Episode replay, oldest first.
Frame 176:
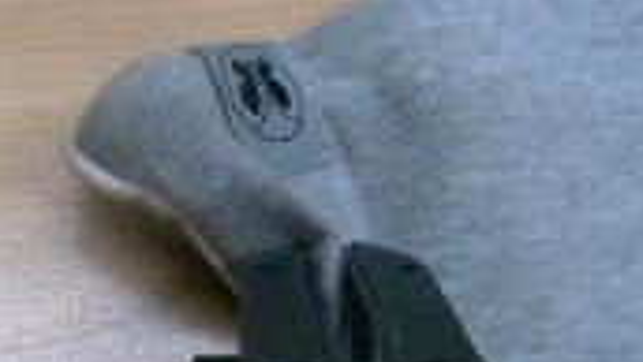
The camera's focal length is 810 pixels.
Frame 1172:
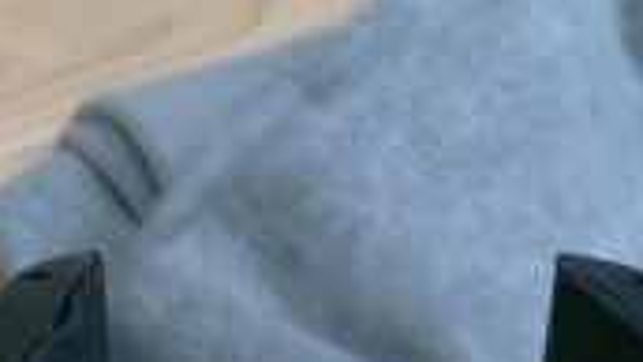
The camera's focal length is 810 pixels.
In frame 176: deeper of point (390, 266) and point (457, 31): point (457, 31)
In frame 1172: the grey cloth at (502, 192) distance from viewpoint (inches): 5.8
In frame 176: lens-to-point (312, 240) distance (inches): 3.8
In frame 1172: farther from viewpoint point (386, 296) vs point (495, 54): point (495, 54)
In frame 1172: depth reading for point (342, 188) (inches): 5.3
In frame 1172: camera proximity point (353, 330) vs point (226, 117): point (353, 330)
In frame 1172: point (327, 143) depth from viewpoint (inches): 5.3
